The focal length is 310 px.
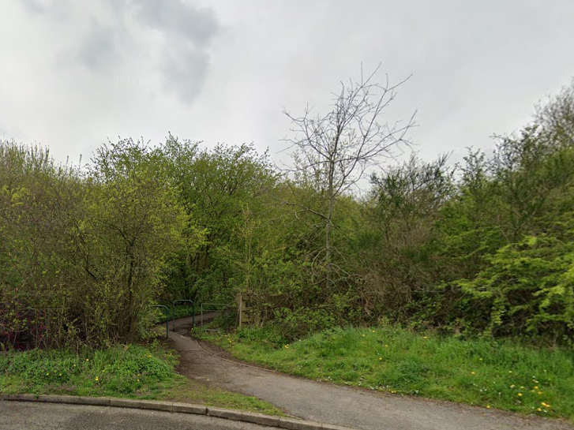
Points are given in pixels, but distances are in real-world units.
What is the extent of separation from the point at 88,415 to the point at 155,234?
356cm

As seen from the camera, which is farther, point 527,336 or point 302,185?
point 302,185

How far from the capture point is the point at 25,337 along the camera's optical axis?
6544mm

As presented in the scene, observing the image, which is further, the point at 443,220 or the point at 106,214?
the point at 443,220

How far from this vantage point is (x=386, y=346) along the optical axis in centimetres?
677

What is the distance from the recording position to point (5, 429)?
12.8 feet

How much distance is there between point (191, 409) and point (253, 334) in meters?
5.22

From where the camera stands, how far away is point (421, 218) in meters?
8.96

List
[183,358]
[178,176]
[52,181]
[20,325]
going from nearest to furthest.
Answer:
[20,325] < [183,358] < [52,181] < [178,176]

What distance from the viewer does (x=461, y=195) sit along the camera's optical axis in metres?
8.78

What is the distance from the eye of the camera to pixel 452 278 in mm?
7905

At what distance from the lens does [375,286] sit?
28.4ft

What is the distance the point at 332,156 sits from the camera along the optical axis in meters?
10.7

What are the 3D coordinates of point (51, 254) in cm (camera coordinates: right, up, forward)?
(-508, -85, 638)

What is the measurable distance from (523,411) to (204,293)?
44.4ft

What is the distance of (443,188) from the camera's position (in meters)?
9.18

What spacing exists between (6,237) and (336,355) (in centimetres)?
769

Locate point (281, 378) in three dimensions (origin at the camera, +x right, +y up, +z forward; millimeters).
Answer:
(-130, -3206, 6165)

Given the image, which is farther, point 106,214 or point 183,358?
point 183,358

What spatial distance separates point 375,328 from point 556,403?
12.1ft

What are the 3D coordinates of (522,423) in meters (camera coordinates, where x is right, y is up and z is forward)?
(2.95, -2.63, 4.22)

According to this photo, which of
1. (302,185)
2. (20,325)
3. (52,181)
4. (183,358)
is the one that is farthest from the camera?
(302,185)

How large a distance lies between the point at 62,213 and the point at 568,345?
10.0 meters
